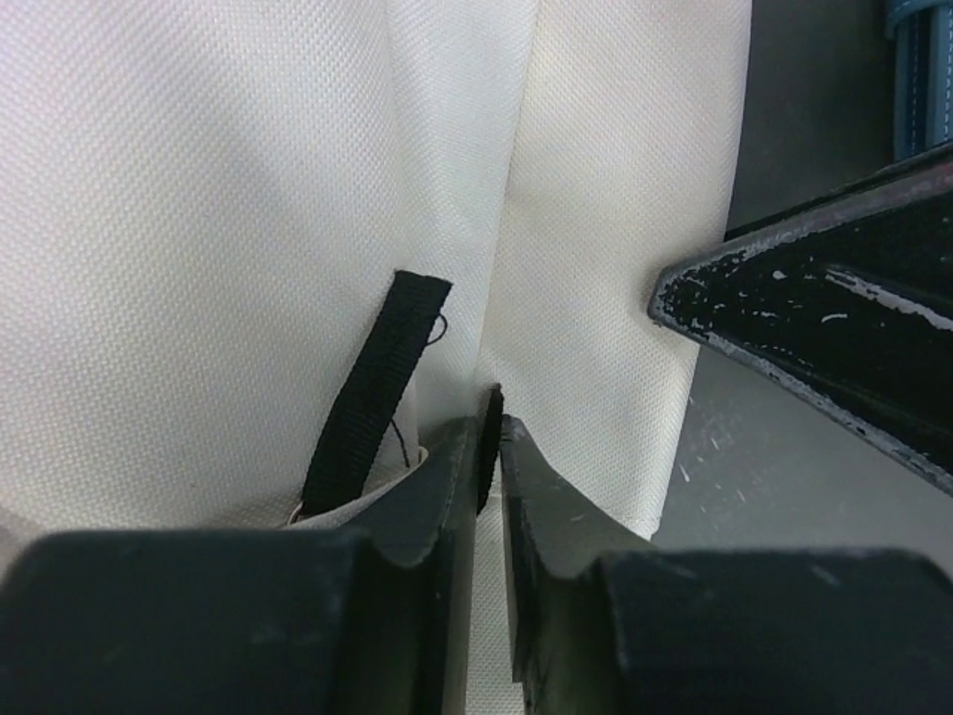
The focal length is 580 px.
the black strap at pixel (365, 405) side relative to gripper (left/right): Left.
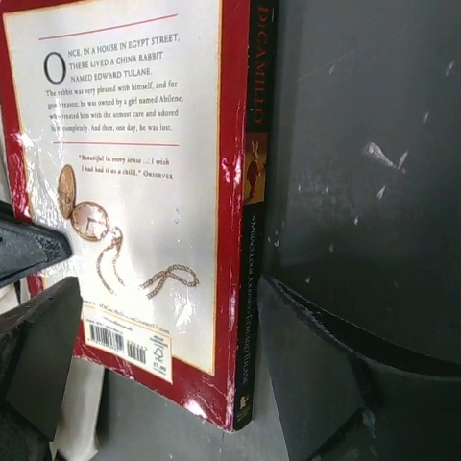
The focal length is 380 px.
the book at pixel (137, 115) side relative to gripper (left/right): Left.
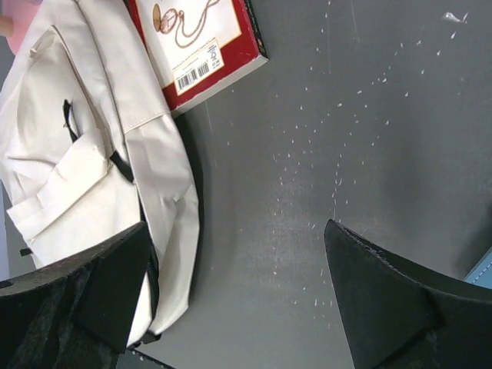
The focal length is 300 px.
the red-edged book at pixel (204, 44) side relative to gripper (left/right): Left.
